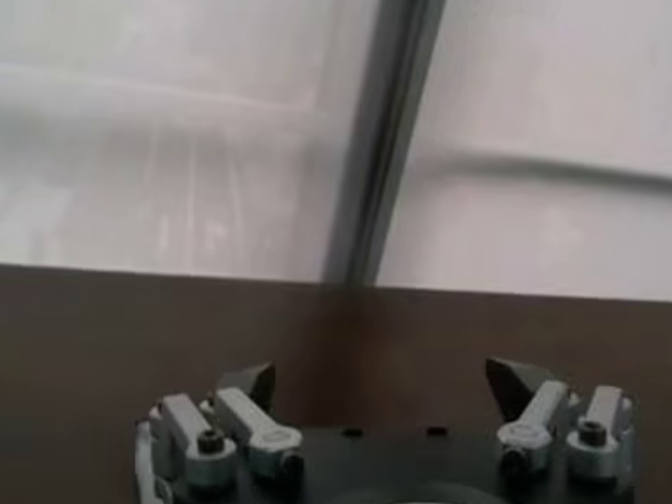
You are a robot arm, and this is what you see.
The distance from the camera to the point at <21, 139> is 77.3 cm.
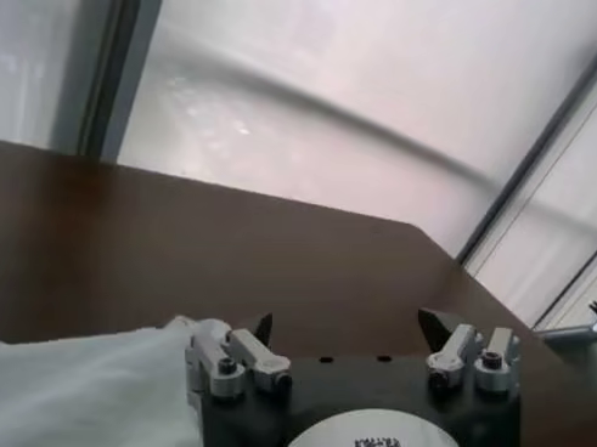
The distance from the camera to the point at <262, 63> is 73.7 cm.
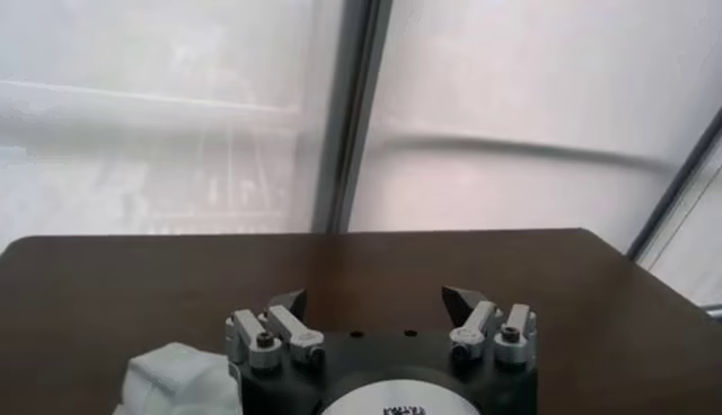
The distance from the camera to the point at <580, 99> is 98.2 cm.
